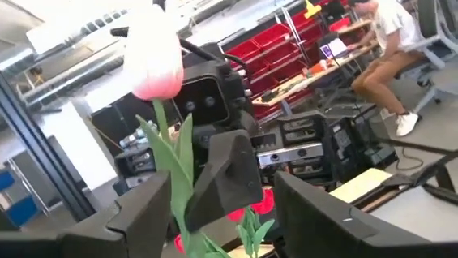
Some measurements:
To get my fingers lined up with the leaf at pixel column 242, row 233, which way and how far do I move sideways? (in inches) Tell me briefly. Best guess: 2.5 in right.
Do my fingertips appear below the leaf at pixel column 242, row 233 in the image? No.
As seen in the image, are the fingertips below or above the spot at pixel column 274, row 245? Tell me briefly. In the image, the fingertips are above the spot at pixel column 274, row 245.
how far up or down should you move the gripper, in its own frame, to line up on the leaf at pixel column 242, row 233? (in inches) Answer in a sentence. Move 10.3 in down.
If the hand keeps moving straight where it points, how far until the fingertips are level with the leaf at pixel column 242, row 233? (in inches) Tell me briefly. Roughly 10.4 in ahead of the tips.
